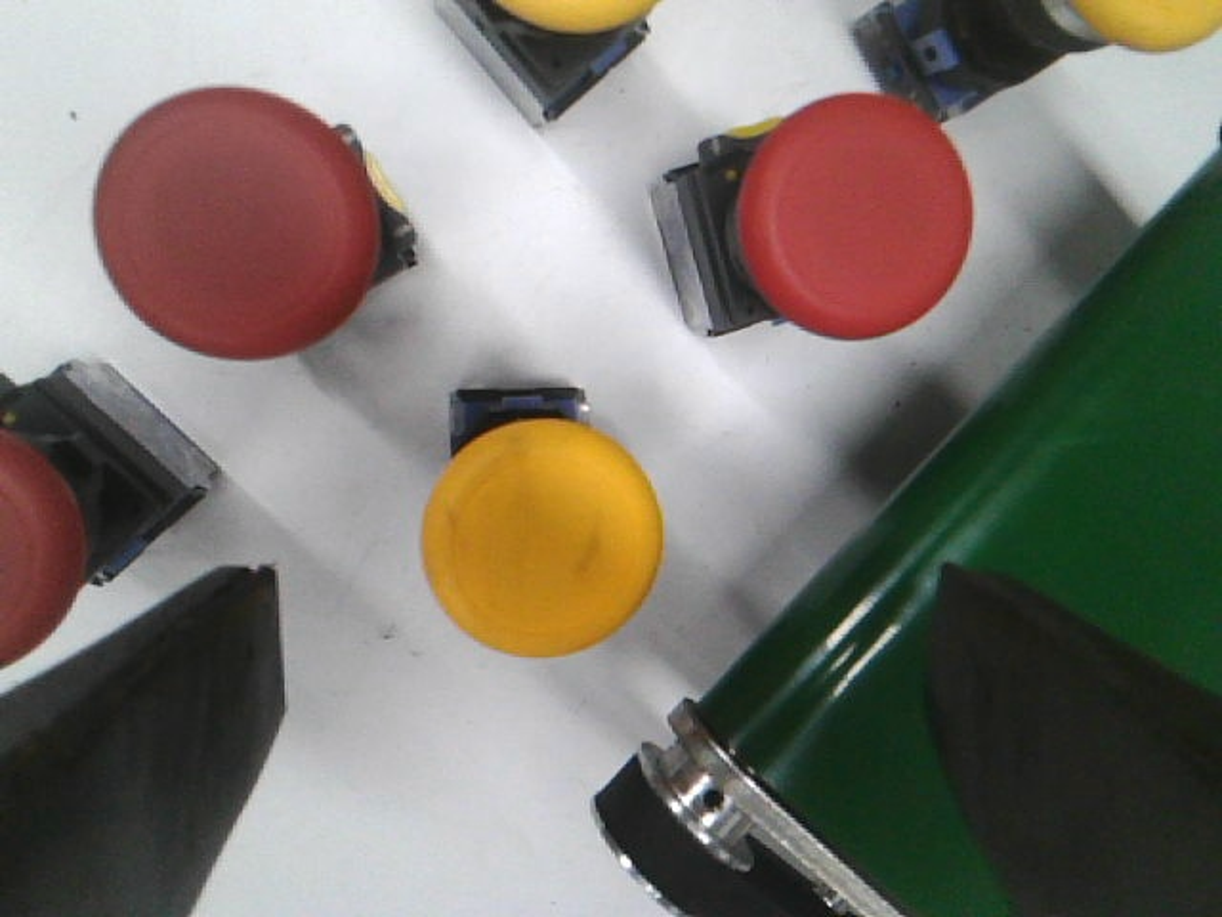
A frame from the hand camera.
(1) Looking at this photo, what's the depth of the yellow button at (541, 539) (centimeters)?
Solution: The camera is 14.7 cm from the yellow button at (541, 539).
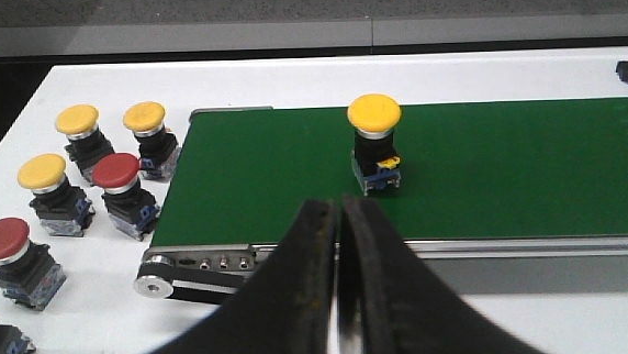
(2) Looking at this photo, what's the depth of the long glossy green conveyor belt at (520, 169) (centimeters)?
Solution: The camera is 43.3 cm from the long glossy green conveyor belt at (520, 169).
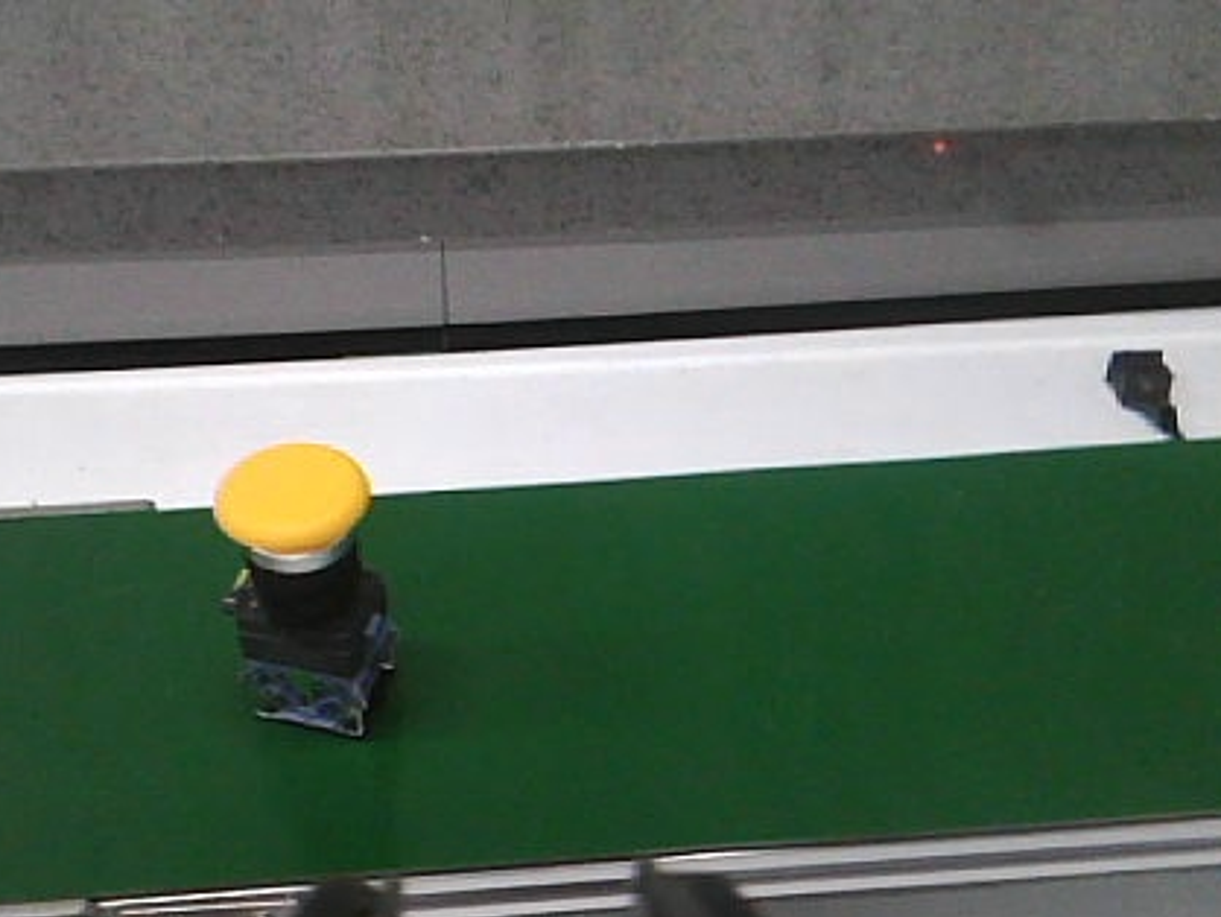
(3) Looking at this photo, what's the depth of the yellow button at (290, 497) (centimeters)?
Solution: The camera is 35.1 cm from the yellow button at (290, 497).
